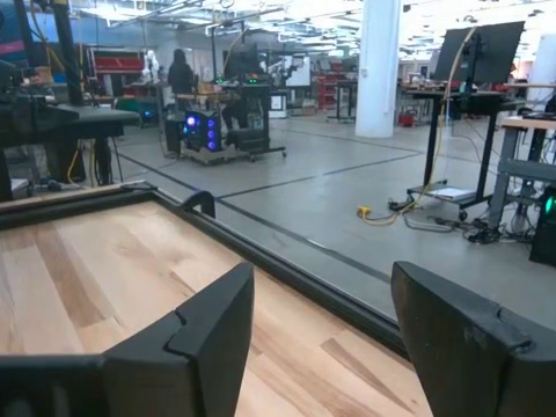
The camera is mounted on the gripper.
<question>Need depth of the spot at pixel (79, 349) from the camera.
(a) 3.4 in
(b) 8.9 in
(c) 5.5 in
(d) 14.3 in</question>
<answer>(d)</answer>
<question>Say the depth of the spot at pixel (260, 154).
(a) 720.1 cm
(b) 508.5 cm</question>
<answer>(b)</answer>
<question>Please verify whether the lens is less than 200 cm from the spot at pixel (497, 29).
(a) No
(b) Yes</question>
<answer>(a)</answer>
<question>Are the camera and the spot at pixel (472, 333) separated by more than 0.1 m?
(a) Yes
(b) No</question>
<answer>(b)</answer>
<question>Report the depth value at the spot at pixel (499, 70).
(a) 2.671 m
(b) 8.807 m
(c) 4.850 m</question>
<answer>(a)</answer>
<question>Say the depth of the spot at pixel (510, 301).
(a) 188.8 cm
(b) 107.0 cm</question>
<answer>(a)</answer>
